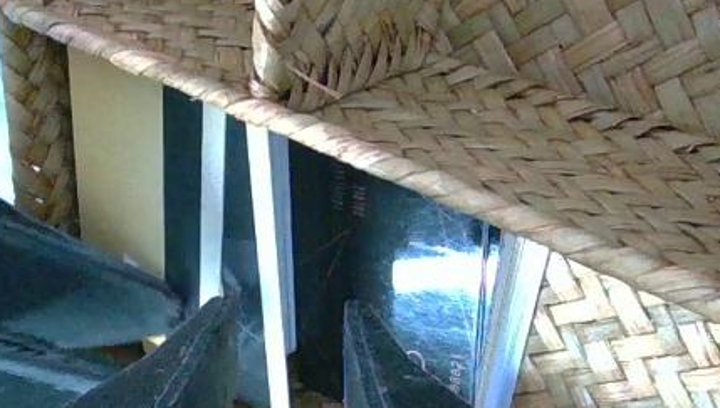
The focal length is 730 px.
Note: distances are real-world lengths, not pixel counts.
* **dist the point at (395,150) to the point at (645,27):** 62 mm.
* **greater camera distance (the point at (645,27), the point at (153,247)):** The point at (153,247).
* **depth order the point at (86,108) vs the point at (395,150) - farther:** The point at (86,108).
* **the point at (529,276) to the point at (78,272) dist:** 107 mm.
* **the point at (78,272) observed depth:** 171 mm.
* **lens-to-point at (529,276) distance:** 169 mm.
